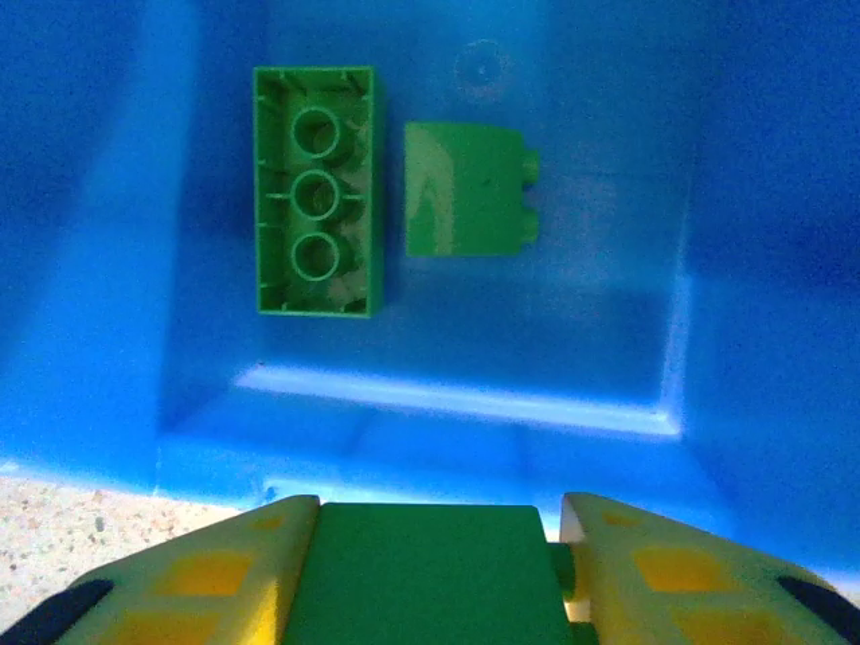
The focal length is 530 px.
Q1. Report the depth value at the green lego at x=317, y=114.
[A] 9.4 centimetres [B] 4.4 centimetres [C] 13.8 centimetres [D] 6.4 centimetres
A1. C

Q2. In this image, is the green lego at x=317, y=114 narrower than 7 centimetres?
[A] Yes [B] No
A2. A

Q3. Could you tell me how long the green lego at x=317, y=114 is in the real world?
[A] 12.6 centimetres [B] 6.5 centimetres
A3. B

